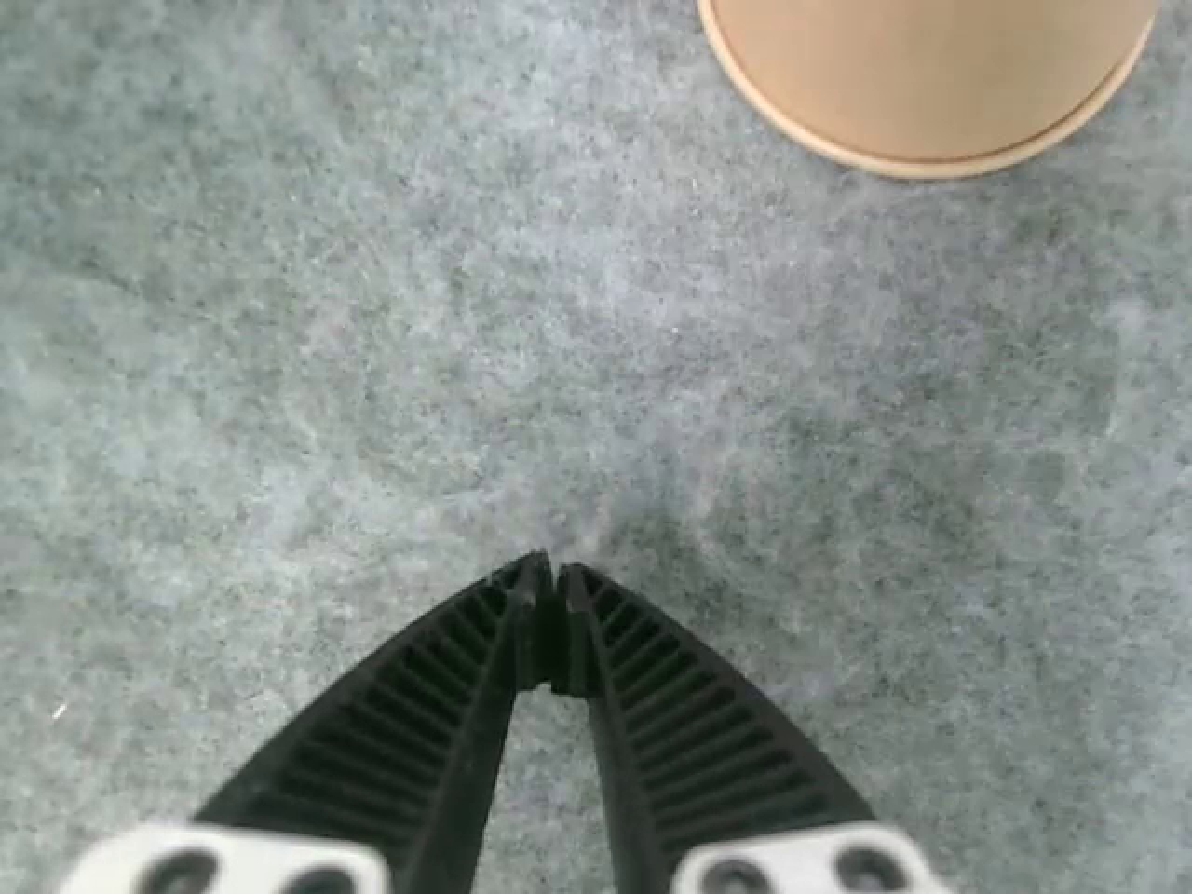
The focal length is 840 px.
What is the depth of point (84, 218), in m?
0.142
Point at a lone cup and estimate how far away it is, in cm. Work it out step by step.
Pixel: (932, 77)
Edges: (738, 89), (1116, 89)
Span in the image = 1116 − 738 = 378 px
Physical span ≈ 6.1 cm
Depth = focal length × physical span ÷ span in the image = 840 × 6.1 ÷ 378 = 13.6 cm
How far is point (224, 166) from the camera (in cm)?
14.3
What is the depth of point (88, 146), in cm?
14.3
